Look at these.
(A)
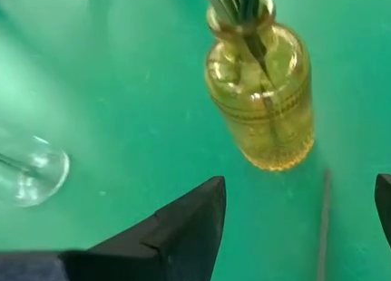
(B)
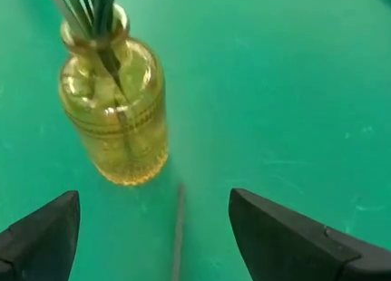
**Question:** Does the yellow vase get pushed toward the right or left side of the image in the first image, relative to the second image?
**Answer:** right

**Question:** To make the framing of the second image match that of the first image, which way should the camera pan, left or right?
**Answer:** left

